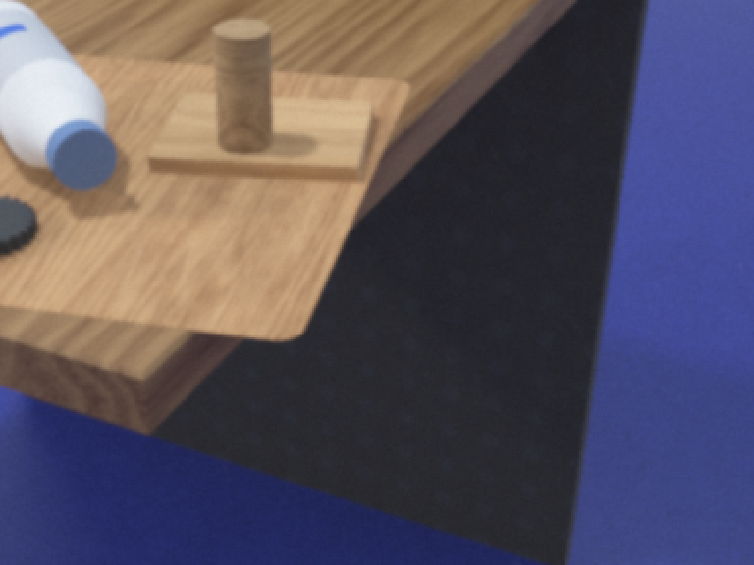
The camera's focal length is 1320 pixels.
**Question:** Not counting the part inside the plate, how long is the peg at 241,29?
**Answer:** roughly 0.058 m

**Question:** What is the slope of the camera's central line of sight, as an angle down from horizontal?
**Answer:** roughly 31°

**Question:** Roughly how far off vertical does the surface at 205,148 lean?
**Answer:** roughly 90°

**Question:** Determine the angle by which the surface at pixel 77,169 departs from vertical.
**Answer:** roughly 0°

